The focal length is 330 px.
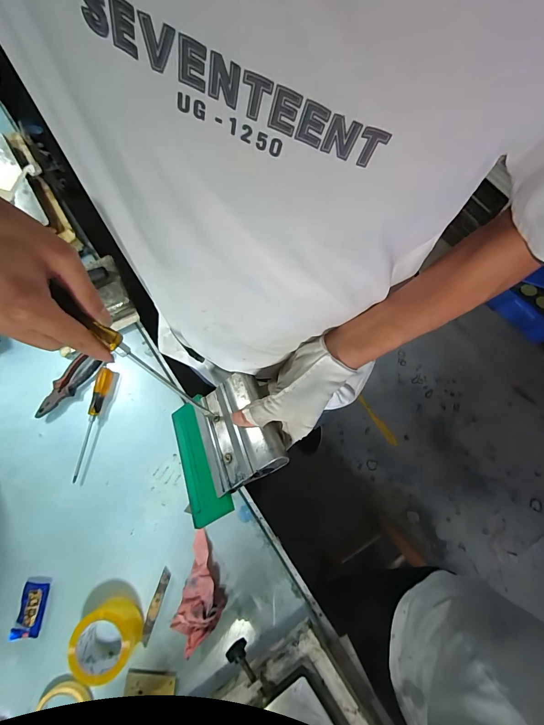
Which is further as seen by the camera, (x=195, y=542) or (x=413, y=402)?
(x=413, y=402)

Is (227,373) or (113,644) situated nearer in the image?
(227,373)

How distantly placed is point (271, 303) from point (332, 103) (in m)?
0.162

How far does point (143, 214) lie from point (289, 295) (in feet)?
0.417

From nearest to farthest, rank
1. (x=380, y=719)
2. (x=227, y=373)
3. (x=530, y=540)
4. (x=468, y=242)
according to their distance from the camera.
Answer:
(x=468, y=242), (x=227, y=373), (x=380, y=719), (x=530, y=540)

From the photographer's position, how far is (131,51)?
144 mm

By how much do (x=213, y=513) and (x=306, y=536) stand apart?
3.562 feet

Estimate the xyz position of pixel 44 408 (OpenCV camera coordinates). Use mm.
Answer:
(-500, 101, 719)

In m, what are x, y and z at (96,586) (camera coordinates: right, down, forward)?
(-0.340, 0.434, 0.635)

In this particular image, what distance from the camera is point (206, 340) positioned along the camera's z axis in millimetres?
362

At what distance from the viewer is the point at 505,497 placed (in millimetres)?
1377

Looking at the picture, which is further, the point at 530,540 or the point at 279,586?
the point at 530,540

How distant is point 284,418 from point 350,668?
1.791ft

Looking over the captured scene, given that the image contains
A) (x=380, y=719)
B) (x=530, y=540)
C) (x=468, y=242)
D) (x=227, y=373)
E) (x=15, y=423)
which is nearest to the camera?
(x=468, y=242)

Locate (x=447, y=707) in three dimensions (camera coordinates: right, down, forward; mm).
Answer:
(266, 523, 497)

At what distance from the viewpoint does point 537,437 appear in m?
1.427

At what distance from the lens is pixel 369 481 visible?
54.82 inches

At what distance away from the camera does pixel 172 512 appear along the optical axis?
0.671 metres

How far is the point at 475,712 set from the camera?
0.444 metres

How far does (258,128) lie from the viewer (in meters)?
0.156

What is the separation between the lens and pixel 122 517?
66.3cm

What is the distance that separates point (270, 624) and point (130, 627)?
253 millimetres

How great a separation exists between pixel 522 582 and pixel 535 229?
1.509 metres
